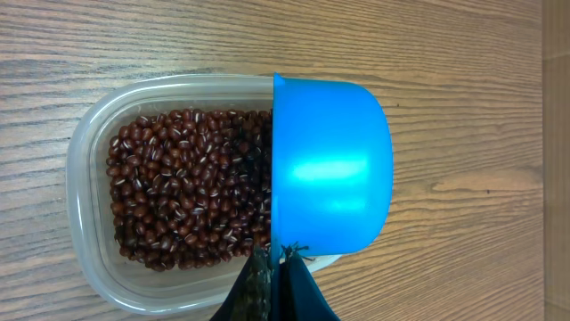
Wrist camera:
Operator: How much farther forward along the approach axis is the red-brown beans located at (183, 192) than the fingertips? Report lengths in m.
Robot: Ignoring sideways offset, the red-brown beans located at (183, 192) is ahead of the fingertips along the approach axis by 0.067m.
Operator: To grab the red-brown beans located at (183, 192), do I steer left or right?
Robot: From the hand's current position, the red-brown beans located at (183, 192) is to the left.
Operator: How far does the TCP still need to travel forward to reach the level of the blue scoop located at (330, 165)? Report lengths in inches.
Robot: The approach-axis offset between the TCP and the blue scoop located at (330, 165) is 0.9in.
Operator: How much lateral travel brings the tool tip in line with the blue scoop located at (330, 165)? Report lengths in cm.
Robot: The lateral move that lines the hand up with the blue scoop located at (330, 165) is 1.7cm right.
